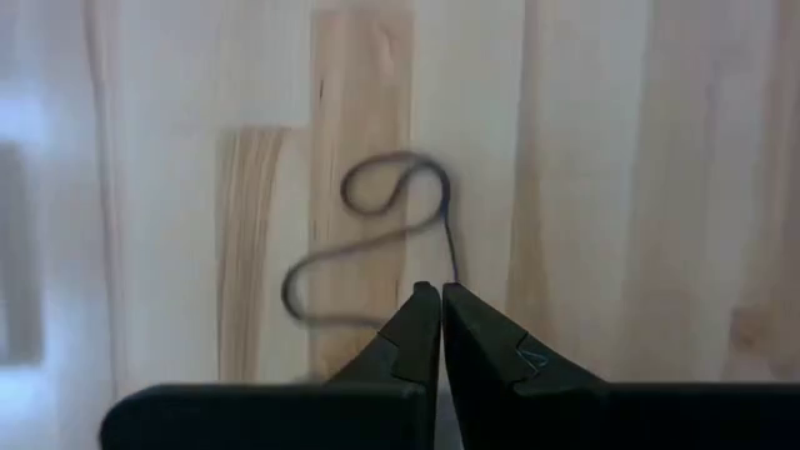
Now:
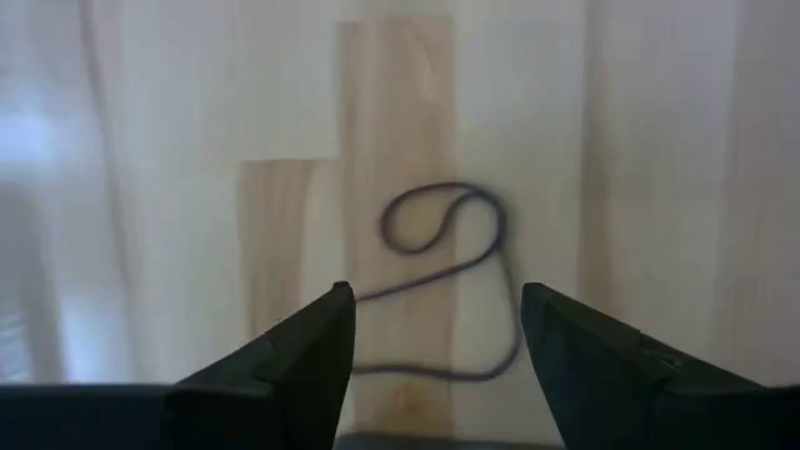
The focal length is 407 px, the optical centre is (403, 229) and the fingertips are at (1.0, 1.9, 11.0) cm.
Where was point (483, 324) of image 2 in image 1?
[427, 281]
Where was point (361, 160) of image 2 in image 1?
[328, 130]
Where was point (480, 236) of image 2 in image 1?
[428, 202]
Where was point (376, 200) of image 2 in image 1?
[339, 165]
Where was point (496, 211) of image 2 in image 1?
[442, 180]
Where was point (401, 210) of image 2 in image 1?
[361, 177]
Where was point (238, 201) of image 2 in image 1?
[215, 163]
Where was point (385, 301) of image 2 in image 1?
[342, 259]
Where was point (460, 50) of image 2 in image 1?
[418, 42]
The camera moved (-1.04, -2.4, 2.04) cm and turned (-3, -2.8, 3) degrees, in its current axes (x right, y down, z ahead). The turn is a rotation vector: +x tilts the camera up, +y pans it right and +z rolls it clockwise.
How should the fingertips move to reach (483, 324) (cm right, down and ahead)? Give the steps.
Same point in image 1: (427, 281)
Lens distortion: small
With the camera's turn undone = (427, 281) rotated by (3, 2.8, -3) degrees = (449, 258)
Shift in y = 258 - 324 = -66 px
Pixels from centre = 258 - 229 = 29 px
Depth = (focal length × move down - pixels from centre × move ahead) / shift = (407 × (-2.4) - 29 × 2.04) / (-66) = (-976.8 - 59.16) / (-66) = -1035.96 / (-66) = 15.7 cm
Right of the camera = (x - centre x) × depth / focal length = (483 - 403) × 15.7 / 407 = 3.1 cm
Down from the camera = (y - centre y) × depth / focal length = (324 - 229) × 15.7 / 407 = 3.7 cm
Offset = (right, down, depth) - fingertips = (3.1, 3.7, 15.7) - (1.0, 1.9, 11.0) = (2.1, 1.8, 4.7) cm
If I closed now, would that point be between the fingertips? no
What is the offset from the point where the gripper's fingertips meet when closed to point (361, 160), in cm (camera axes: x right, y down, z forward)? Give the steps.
Same point in image 1: (328, 130)
Lens distortion: small
With the camera's turn undone = (328, 130) rotated by (3, 2.8, -3) degrees = (342, 112)
Shift in y = 112 - 160 = -48 px
Pixels from centre = 112 - 229 = -117 px
Depth = (focal length × move down - pixels from centre × move ahead) / shift = (407 × (-2.4) - (-117) × 2.04) / (-48) = (-976.8 - (-238.68)) / (-48) = -738.12 / (-48) = 15.4 cm
Right of the camera = (x - centre x) × depth / focal length = (361 - 403) × 15.4 / 407 = -1.6 cm
Down from the camera = (y - centre y) × depth / focal length = (160 - 229) × 15.4 / 407 = -2.6 cm
Offset = (right, down, depth) - fingertips = (-1.6, -2.6, 15.4) - (1.0, 1.9, 11.0) = (-2.6, -4.5, 4.4) cm
If I closed now, would that point be between the fingertips? no
